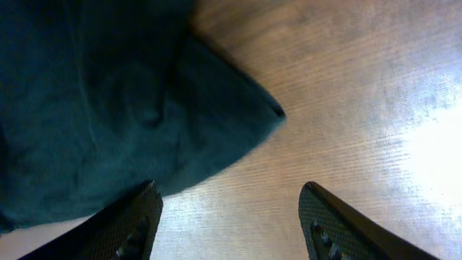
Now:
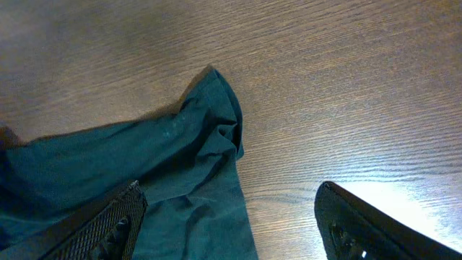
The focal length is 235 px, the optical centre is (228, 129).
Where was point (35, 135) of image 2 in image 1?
out of view
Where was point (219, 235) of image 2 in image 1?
[225, 93]
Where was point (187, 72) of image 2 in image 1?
out of view
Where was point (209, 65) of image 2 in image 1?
out of view
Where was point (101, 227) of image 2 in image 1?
on the gripper
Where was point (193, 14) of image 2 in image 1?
out of view
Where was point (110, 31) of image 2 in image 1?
out of view
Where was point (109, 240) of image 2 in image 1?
on the gripper
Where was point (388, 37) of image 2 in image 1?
out of view
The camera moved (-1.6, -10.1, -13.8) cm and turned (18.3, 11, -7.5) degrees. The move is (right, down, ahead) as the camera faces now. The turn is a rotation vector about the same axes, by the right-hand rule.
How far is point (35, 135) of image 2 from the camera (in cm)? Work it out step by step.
In image 1: out of view, so can't triangulate
Estimated depth ≈ 30.0 cm
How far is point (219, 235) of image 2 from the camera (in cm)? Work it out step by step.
In image 1: (225, 93)
Lens distortion: small
Corrected for the turn = (225, 93) rotated by (-18.3, -11, 7.5) degrees = (179, 166)
Disparity in y = 166 - 235 = -69 px
Pixels from centre = 166 - 129 = 37 px
Depth = (focal length * move down - pixels from centre * move ahead) / disparity = (235 * (-10.1) - 37 * (-13.8)) / (-69) = (-2373.5 - (-510.6)) / (-69) = -1862.9 / (-69) = 27.0 cm
